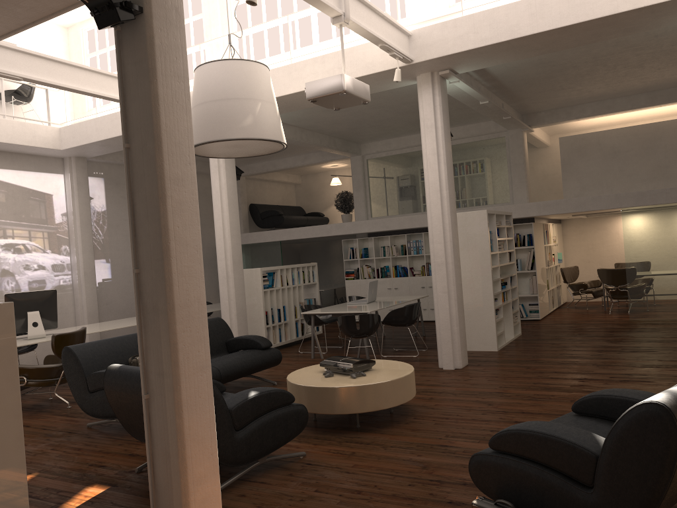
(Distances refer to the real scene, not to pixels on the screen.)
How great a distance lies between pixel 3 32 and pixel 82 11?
8215mm

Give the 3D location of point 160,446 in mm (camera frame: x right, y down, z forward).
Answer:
(-1337, 1446, 4399)

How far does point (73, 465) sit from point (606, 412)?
17.7 ft

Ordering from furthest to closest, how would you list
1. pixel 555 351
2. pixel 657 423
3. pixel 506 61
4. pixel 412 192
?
1. pixel 412 192
2. pixel 555 351
3. pixel 506 61
4. pixel 657 423

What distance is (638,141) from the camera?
14.5 m

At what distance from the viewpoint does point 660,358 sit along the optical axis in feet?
31.1

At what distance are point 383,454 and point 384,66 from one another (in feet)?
20.3

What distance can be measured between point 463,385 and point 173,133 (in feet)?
19.5

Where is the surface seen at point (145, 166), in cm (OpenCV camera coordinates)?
(-143, -65, 437)

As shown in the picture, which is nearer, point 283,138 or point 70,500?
point 70,500

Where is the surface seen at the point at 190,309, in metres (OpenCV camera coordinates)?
(-1.13, 0.42, 4.46)

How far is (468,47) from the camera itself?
8792mm

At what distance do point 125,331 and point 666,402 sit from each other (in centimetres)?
1491

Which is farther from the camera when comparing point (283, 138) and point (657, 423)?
point (283, 138)

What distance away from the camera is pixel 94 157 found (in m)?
15.1

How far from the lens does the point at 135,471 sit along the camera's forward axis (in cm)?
601

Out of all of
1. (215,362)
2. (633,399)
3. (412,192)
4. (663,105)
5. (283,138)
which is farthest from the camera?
(412,192)

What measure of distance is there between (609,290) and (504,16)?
9165 millimetres

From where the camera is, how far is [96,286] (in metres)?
15.3

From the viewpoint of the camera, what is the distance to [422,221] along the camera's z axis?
52.0 feet

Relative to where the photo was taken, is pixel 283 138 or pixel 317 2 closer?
pixel 317 2

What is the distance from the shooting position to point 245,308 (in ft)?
40.9

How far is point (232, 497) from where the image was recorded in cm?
518
